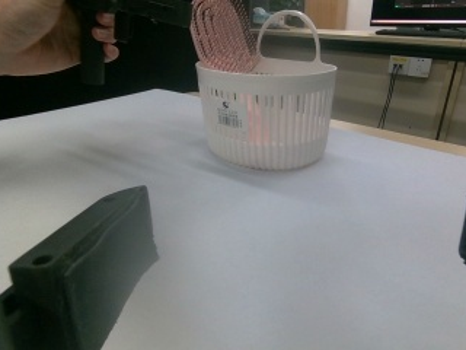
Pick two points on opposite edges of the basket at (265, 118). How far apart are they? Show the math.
True size ≈ 14.3 cm
Opposite edges: (201, 100), (334, 84)
Apparent size = √((334 − 201)² + (100 − 84)²) = 134 px
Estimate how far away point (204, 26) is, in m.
0.358
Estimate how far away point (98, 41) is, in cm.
34.1
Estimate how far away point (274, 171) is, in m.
0.340
